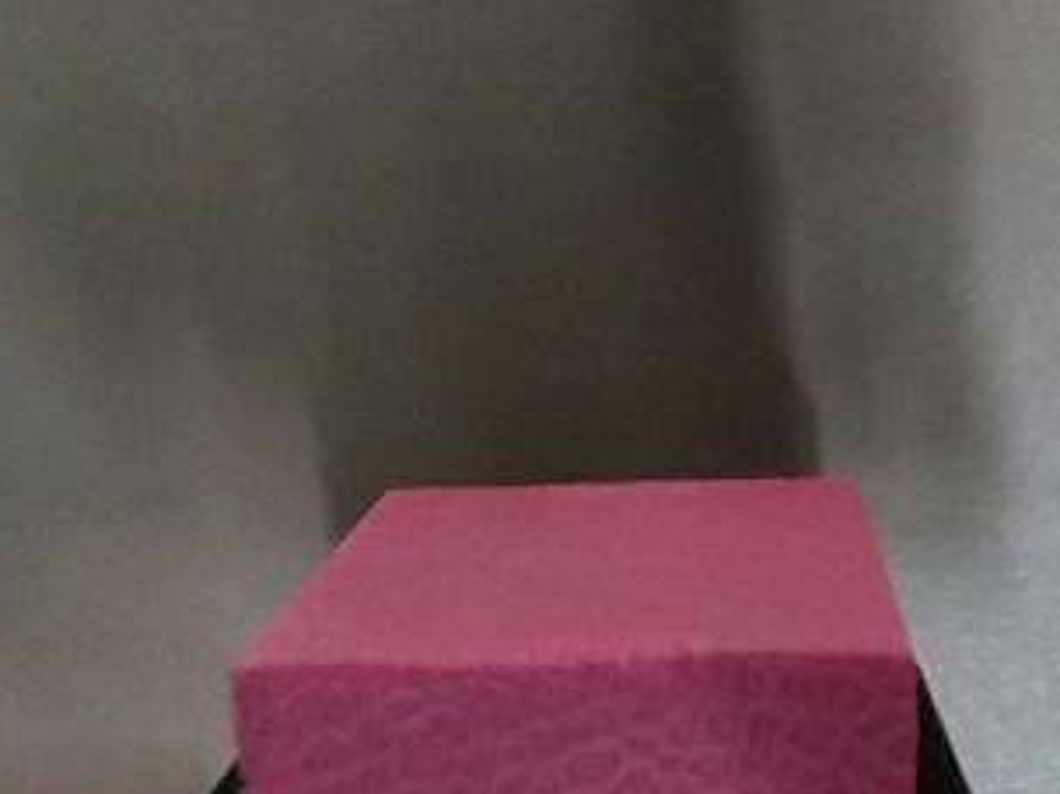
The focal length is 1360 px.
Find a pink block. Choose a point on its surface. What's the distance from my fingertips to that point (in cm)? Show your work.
Where the fingertips would meet: pixel (611, 715), depth ≈ 16.4 cm
Pink block: pixel (578, 739), depth ≈ 11.3 cm
Forward = object depth - fingertip depth = 11.3 - 16.4 = -5.1 cm
Right of the fingertips ≈ 0.1 cm
Down from the fingertips ≈ -1.7 cm
Total distance = √(forward² + right² + down²) = √((-5.1)² + 0.1² + (-1.7)²) = 5.4 cm
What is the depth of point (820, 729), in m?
0.112
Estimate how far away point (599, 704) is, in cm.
11.2
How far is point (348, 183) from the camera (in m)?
0.204
